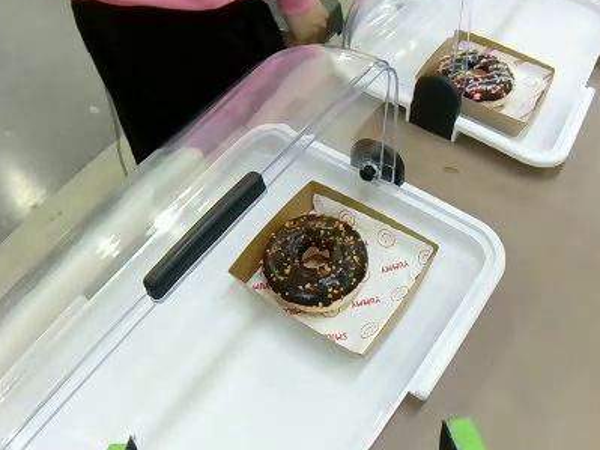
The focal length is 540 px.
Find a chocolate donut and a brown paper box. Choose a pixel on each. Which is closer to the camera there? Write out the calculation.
Chocolate donut: pixel (315, 258), depth ≈ 48.1 cm
Brown paper box: pixel (475, 110), depth ≈ 56.5 cm
Comparison: 48.1 < 56.5
Closer to the camera: chocolate donut
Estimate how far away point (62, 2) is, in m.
2.649
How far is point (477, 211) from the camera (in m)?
0.527
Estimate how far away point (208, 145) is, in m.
0.350
